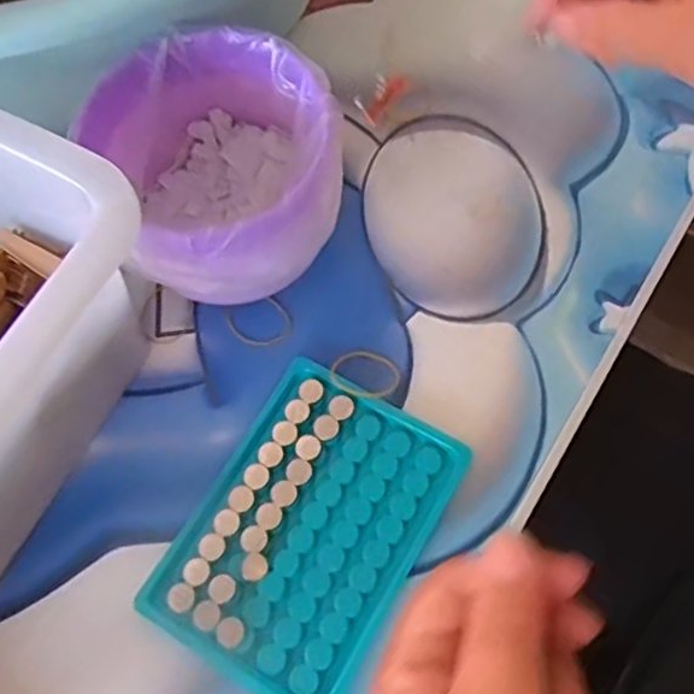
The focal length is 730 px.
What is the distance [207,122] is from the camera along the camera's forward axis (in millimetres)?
371

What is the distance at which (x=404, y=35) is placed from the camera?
0.439m

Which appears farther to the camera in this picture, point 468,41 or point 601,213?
point 468,41

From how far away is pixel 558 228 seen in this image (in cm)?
37.2

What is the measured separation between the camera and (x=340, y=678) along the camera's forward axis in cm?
29.5

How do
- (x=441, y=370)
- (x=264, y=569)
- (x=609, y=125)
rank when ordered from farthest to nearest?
(x=609, y=125)
(x=441, y=370)
(x=264, y=569)

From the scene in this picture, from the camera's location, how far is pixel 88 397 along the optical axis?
0.323 m

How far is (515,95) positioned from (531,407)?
0.620ft

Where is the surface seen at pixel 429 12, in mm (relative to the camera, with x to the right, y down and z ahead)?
(51, -205, 442)

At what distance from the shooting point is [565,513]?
35.4cm

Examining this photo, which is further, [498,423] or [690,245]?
[690,245]

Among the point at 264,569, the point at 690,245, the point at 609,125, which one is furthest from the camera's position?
the point at 690,245

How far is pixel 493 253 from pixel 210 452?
0.172m

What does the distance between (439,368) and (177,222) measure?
0.483 feet

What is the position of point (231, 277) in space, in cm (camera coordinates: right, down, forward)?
(-4.9, -3.0, 31.1)

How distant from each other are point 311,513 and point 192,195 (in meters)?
0.168

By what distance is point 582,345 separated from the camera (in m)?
0.347

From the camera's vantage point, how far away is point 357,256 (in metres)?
0.374

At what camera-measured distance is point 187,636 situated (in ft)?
0.997

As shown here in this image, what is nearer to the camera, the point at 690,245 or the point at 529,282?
the point at 529,282

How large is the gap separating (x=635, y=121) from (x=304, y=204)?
8.49 inches

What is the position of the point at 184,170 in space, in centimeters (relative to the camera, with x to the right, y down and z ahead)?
(-8.3, -9.0, 37.2)
